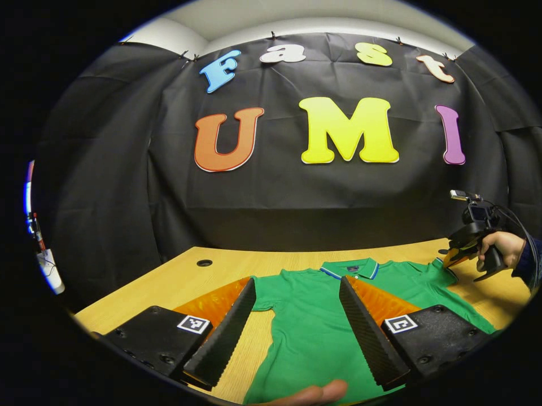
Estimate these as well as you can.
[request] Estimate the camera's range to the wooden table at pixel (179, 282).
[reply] I'd say 0.389 m.
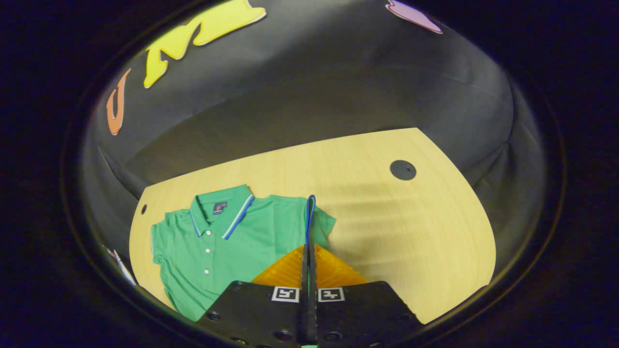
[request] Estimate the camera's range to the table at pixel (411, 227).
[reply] I'd say 0.187 m.
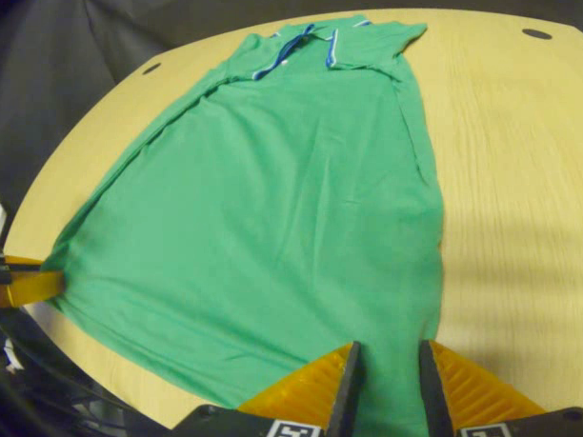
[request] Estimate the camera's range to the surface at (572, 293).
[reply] I'd say 0.114 m.
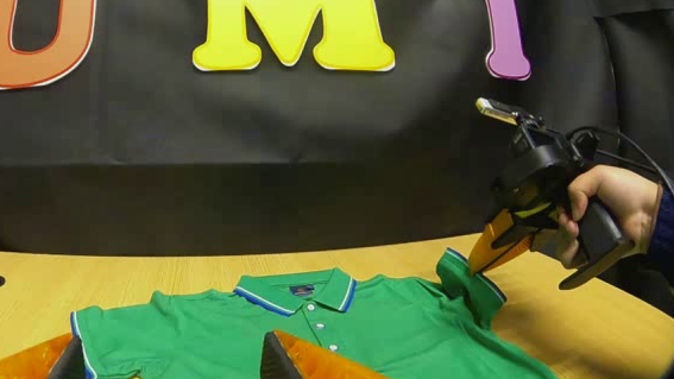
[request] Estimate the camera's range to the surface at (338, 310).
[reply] I'd say 0.441 m.
